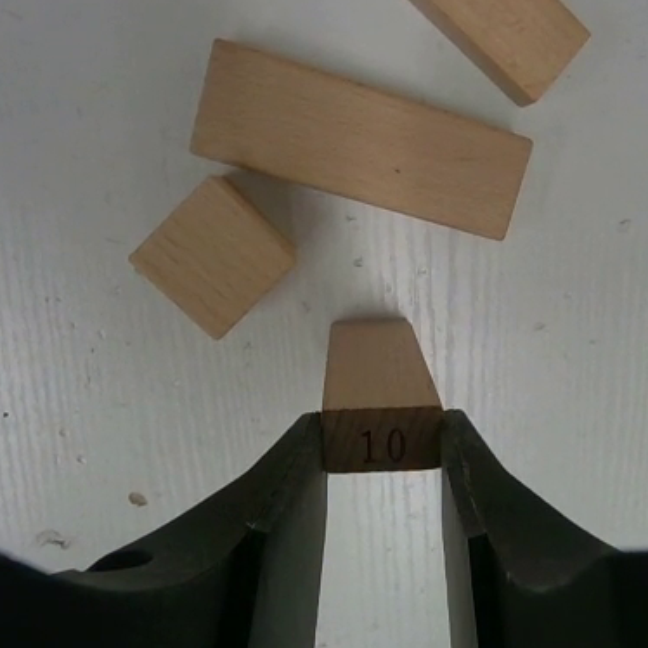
The width of the small cube at <212, 255> is 3 centimeters.
